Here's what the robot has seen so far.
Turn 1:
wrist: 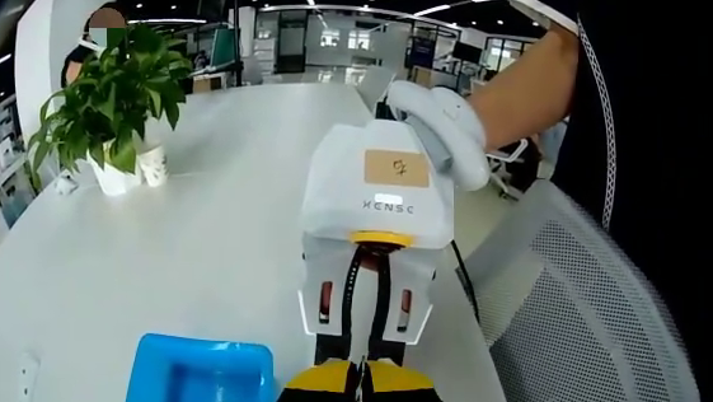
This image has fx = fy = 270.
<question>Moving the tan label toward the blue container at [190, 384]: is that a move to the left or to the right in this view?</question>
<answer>left</answer>
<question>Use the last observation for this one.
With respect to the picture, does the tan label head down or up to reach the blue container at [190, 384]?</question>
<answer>down</answer>
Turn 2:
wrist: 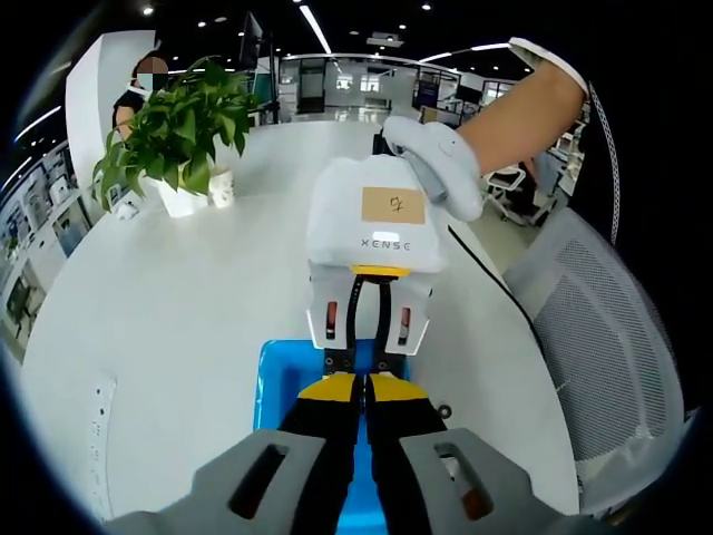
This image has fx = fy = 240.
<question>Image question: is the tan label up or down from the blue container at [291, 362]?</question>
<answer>up</answer>
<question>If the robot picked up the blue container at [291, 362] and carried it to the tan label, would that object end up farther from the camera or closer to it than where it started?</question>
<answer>closer</answer>
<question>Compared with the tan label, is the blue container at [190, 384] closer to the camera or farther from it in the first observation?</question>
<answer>farther</answer>
